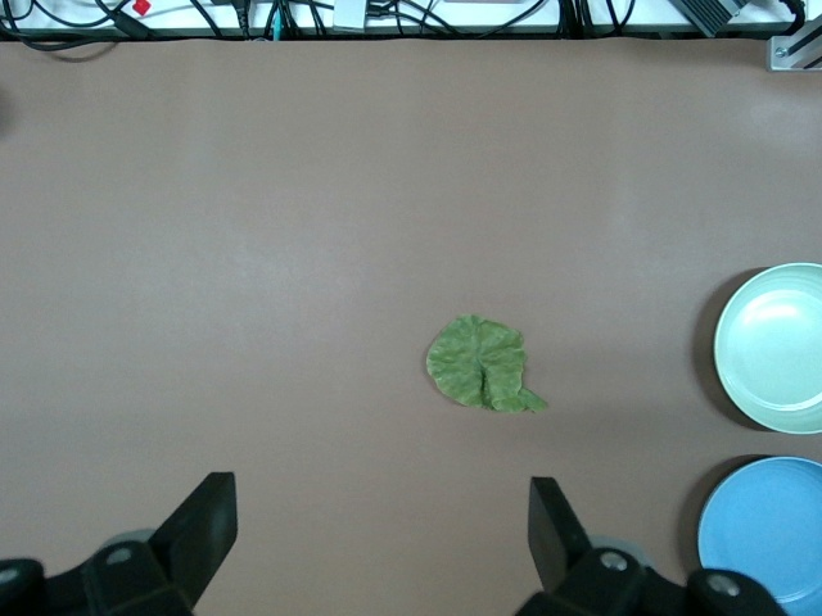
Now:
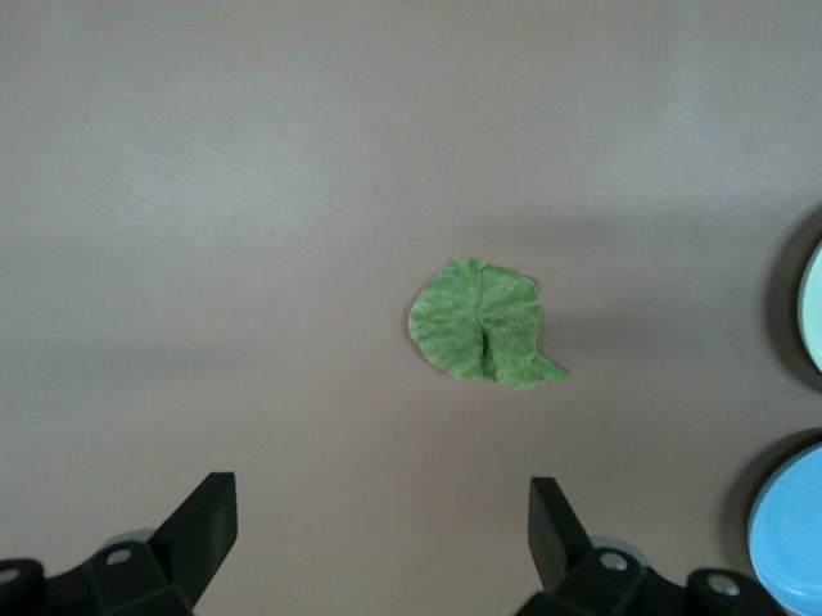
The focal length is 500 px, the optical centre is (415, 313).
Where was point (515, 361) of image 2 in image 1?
[506, 391]
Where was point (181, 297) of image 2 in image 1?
[258, 338]
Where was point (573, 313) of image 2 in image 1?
[549, 358]
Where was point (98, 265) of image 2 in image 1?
[200, 312]
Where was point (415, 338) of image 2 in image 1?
[431, 373]
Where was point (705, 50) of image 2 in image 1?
[632, 179]
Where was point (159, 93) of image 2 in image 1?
[260, 196]
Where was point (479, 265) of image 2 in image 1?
[479, 320]
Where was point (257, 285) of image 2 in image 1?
[315, 331]
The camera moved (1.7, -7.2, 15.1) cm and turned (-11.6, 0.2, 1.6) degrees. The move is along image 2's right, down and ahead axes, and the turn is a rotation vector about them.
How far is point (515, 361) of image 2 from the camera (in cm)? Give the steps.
Match in image 1: (506, 391)
Lens distortion: small
Without the rotation = (506, 391) rotated by (11.6, -0.2, -1.6) degrees = (504, 287)
Disparity in y = 287 - 361 = -74 px
Pixels from centre = 287 - 313 = -26 px
Depth = (focal length × move down - pixels from centre × move ahead) / disparity = (500 × (-7.2) - (-26) × 15.1) / (-74) = (-3600 - (-392.6)) / (-74) = -3207.4 / (-74) = 43.3 cm
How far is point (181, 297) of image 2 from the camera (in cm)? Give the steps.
Match in image 1: (258, 338)
Lens distortion: small
Without the rotation = (258, 338) rotated by (11.6, -0.2, -1.6) degrees = (254, 241)
Disparity in x = 254 - 181 = 73 px
Pixels from centre = 254 - 415 = -161 px
Depth = (focal length × move right - pixels from centre × move ahead) / disparity = (500 × 1.7 - (-161) × 15.1) / 73 = (850 - (-2431.1)) / 73 = 3281.1 / 73 = 44.9 cm
